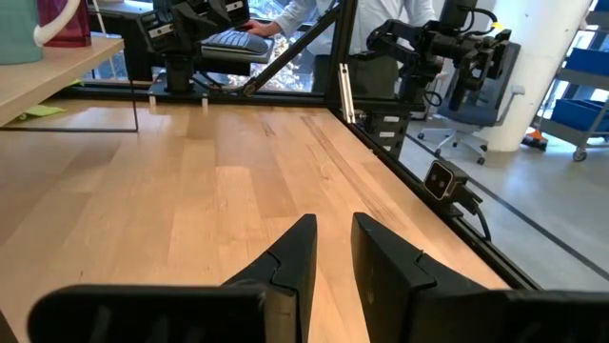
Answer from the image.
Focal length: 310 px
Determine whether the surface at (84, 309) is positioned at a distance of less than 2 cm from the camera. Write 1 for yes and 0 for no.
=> 0
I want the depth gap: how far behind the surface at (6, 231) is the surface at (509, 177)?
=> 299 cm
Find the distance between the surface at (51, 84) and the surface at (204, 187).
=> 19 cm
